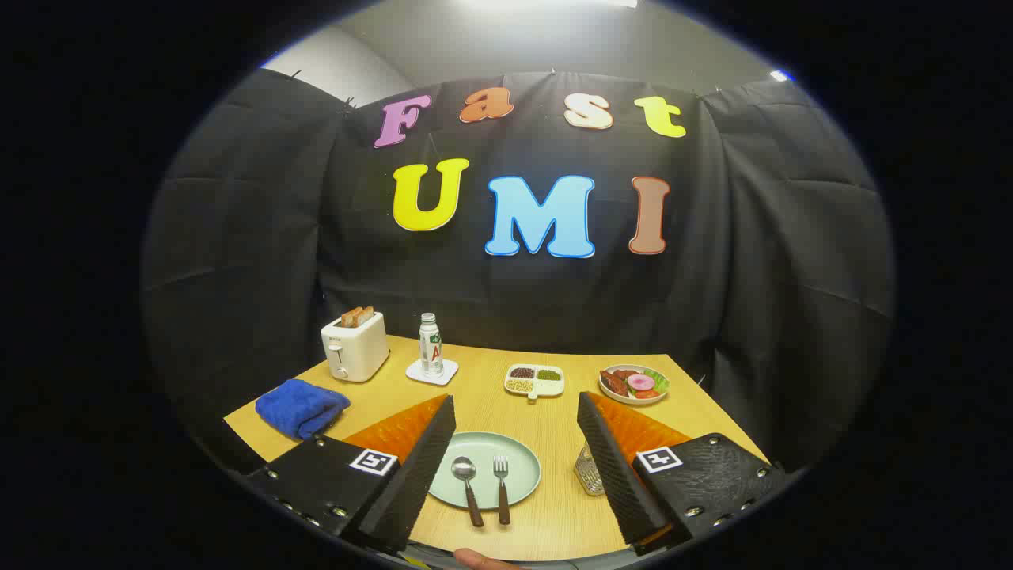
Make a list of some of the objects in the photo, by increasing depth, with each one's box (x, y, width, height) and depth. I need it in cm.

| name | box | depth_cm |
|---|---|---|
| light green plate | [429, 431, 112, 78] | 32.8 |
| spoon | [452, 456, 32, 71] | 33.7 |
| white toaster | [321, 312, 68, 70] | 56.7 |
| plate of food | [599, 364, 71, 41] | 60.4 |
| white divided tray | [503, 363, 62, 38] | 63.3 |
| white bottle | [419, 313, 24, 65] | 64.8 |

